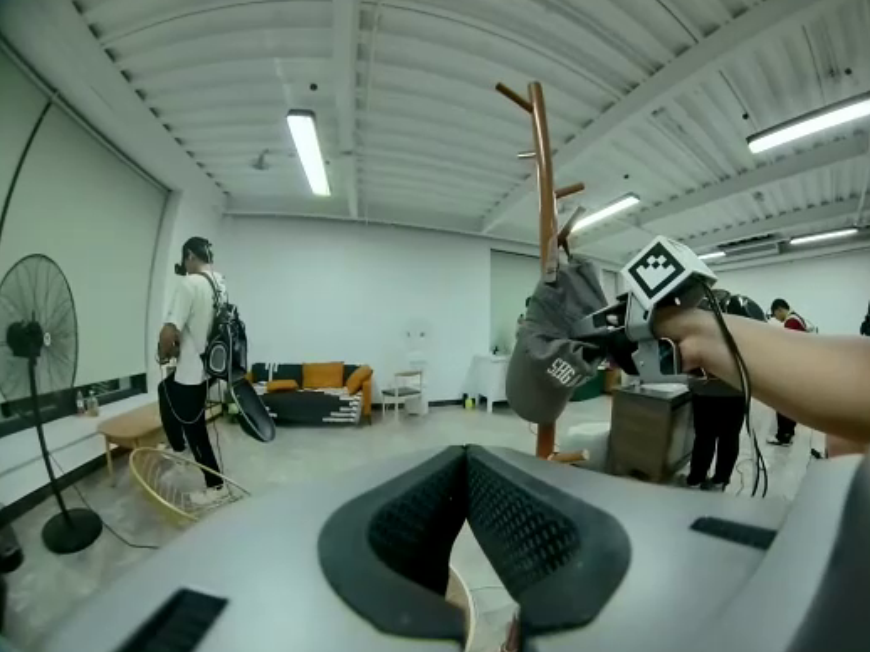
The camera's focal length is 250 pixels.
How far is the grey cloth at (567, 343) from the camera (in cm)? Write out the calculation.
Physical span: about 13.1 cm
Edge pixels: (517, 330), (602, 352)
Span in pixels = sqrt((602 - 517)^2 + (352 - 330)^2) = 88 px
Depth = focal length * physical span / span in pixels = 250 * 13.1 / 88 = 37.2 cm
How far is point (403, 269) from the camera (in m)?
4.030
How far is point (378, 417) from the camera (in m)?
3.449
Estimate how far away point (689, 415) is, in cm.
160.4
